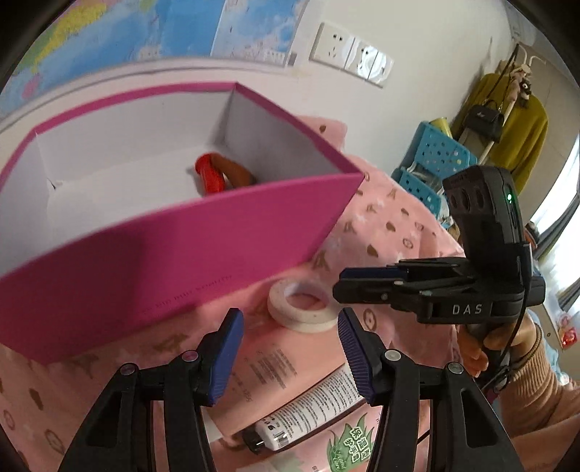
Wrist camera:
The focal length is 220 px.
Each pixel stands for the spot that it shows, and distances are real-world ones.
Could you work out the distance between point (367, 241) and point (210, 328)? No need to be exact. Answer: 199 mm.
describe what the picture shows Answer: A black two-fingered gripper over a pink patterned cloth with a large pink-and-white bin, a roll of tape, a tube and some packaging, while a hand holds another black handheld device on the right.
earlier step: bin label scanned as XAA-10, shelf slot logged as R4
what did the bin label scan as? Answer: XAA-10
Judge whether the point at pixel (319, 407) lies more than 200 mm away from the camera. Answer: No.
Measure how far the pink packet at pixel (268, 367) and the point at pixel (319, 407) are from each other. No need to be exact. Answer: 44 mm.
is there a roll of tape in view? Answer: yes, there's one
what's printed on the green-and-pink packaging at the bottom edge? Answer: a spiky green plant
